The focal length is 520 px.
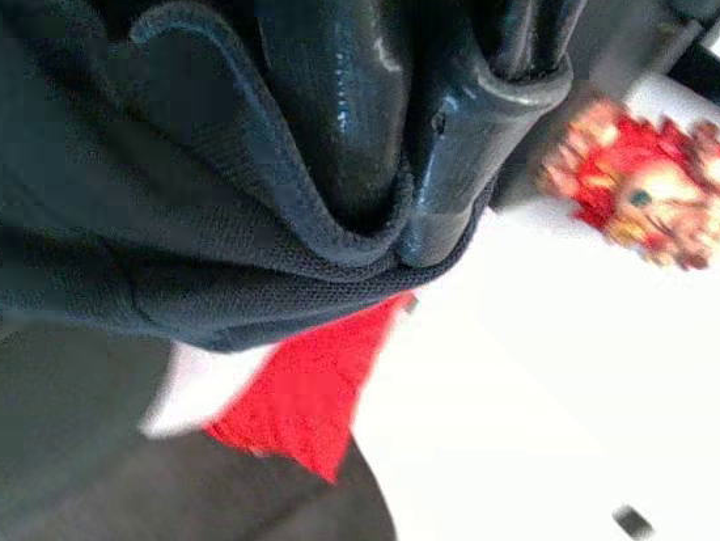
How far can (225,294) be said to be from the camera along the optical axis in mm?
85

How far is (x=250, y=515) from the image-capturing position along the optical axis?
2.890 feet

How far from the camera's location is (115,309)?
0.089 meters

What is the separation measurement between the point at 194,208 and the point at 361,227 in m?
0.028

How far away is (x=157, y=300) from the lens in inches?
3.43

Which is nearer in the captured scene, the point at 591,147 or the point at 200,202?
the point at 200,202

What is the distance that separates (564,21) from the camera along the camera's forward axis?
0.204 feet

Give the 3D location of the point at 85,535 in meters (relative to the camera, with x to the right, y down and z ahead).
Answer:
(-0.430, 0.415, 0.799)

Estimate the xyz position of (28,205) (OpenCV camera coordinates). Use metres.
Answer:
(-0.055, -0.011, 0.086)

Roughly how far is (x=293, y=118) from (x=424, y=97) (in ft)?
0.050

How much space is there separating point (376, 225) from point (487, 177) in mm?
16

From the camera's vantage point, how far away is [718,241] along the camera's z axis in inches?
37.38

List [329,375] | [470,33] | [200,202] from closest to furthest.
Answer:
[470,33]
[200,202]
[329,375]

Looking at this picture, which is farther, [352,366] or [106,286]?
[352,366]

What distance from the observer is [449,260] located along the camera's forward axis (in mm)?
85

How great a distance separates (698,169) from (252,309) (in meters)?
1.056

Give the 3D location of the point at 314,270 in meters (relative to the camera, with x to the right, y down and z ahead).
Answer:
(-0.007, 0.000, 0.079)

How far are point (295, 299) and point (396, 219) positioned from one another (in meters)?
0.026

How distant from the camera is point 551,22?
62mm

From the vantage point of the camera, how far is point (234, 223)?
79mm

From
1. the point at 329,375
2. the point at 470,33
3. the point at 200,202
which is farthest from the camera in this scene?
the point at 329,375

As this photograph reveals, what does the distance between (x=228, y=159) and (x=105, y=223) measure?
0.089 ft

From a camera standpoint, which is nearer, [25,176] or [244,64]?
[244,64]
